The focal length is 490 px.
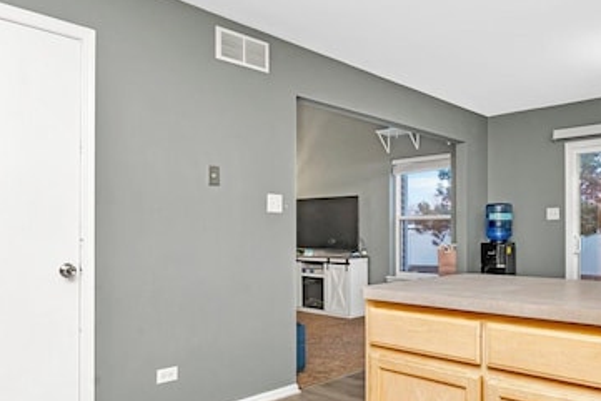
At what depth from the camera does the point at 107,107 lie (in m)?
2.72

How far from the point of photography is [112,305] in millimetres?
2662

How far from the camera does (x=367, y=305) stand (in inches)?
78.2

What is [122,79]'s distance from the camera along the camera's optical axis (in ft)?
9.15

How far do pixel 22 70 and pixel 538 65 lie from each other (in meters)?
3.76

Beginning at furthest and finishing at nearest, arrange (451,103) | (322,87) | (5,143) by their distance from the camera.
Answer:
(451,103) > (322,87) > (5,143)

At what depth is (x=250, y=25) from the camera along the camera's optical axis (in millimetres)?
3373

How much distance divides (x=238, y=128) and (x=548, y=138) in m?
3.83

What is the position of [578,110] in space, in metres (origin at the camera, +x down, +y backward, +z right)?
(-0.97, -5.17, 3.02)

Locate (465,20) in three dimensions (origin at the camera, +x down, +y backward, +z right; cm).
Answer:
(-120, -330, 111)

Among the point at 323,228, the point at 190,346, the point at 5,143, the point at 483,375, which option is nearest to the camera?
the point at 483,375

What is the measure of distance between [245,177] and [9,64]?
1.39 metres

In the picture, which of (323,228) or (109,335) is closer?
(109,335)

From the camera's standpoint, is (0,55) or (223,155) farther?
(223,155)

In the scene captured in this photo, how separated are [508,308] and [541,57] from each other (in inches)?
123

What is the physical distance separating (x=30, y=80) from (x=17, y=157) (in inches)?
14.7

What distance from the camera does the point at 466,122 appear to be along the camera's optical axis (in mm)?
5639

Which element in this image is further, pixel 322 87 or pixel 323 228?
pixel 323 228

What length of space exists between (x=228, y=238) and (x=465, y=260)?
135 inches

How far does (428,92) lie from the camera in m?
4.97

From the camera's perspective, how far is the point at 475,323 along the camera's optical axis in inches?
63.3

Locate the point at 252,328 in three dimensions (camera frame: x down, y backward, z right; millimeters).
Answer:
(849, -3252, -308)

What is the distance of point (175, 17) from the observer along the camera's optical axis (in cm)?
304
